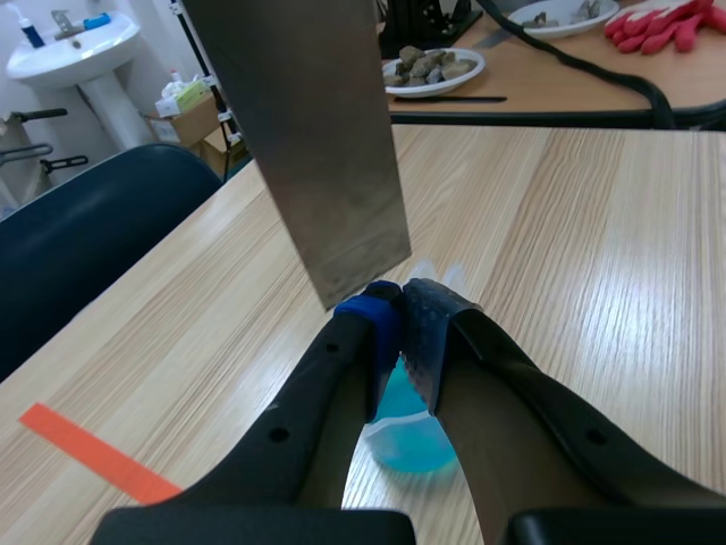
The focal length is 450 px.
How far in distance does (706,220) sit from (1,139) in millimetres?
2321

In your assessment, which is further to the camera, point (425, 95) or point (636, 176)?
point (425, 95)

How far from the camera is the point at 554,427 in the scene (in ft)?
0.223

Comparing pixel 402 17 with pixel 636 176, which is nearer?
pixel 636 176

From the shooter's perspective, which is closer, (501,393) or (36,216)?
(501,393)

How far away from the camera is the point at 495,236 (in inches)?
16.56

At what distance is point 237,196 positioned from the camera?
0.589 metres

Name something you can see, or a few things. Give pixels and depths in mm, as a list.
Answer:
- sink [69, 47]: 1932 mm

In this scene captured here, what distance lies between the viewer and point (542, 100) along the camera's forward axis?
58.9cm

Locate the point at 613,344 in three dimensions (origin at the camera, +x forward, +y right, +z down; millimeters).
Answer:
(313, 175, 45)

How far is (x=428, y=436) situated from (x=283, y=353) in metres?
0.171

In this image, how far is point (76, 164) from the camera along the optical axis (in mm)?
2215

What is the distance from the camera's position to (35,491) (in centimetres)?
33.2

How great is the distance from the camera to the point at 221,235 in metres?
0.528

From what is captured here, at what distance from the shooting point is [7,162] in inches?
69.85

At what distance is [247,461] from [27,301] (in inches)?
22.96

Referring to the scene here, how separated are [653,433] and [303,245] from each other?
0.248 m

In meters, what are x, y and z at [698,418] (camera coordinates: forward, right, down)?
(0.267, 0.201, 0.083)
